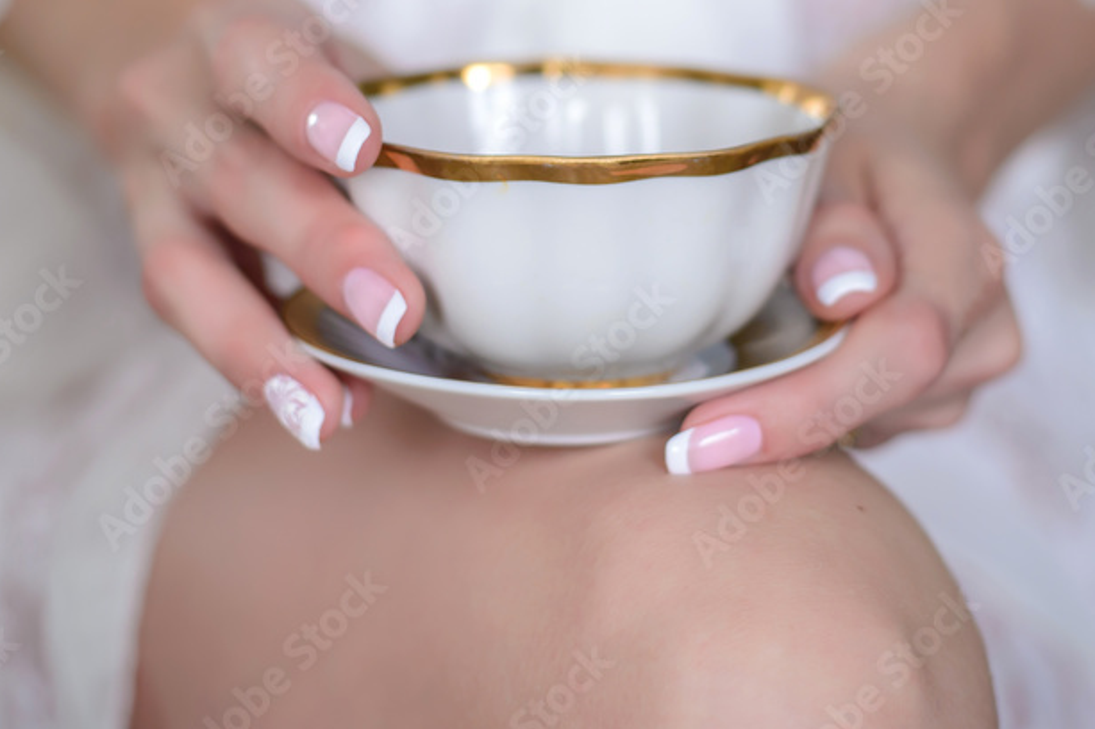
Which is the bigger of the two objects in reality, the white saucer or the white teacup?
the white saucer

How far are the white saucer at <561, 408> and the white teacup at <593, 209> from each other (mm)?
~50mm

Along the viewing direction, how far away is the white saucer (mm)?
~377mm

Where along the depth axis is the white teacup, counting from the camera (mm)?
~362mm

